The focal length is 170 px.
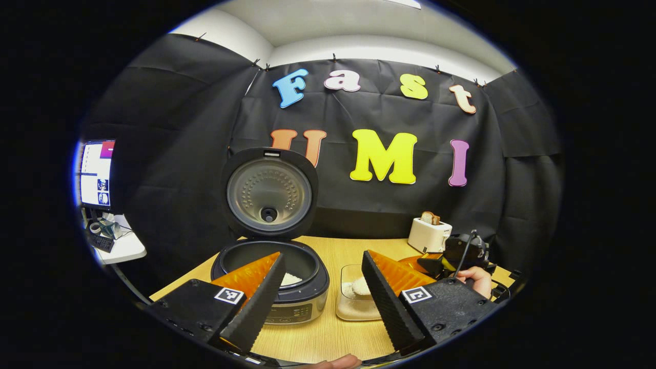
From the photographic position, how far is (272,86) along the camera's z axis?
91.7cm

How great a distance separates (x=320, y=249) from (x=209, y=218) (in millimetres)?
687

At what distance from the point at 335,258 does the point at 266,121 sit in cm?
94.4

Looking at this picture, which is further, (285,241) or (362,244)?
(362,244)

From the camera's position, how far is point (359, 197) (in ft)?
2.663

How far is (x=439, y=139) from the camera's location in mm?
701

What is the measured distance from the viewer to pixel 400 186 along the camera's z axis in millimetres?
765

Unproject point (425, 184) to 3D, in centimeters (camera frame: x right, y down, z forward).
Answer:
(51.2, -1.2, 73.1)

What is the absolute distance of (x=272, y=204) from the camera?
361 millimetres

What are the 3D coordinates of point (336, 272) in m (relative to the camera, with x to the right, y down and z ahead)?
(0.033, 0.323, 0.465)

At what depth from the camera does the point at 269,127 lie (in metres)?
0.908

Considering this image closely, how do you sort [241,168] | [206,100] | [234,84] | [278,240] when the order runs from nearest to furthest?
[241,168]
[278,240]
[206,100]
[234,84]

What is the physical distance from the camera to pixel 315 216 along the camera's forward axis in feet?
2.787

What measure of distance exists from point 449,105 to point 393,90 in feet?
1.238

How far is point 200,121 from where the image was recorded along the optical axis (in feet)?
2.123

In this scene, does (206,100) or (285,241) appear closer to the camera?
(285,241)

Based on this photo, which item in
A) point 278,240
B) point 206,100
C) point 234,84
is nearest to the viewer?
point 278,240

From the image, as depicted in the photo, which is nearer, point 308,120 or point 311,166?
point 311,166

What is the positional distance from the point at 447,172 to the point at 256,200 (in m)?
0.891

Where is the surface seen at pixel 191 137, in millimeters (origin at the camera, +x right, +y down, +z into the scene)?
(-740, -307, 623)

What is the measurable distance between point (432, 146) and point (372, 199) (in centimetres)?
46.8

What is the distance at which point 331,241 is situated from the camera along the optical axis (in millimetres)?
766

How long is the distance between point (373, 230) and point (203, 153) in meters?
1.070
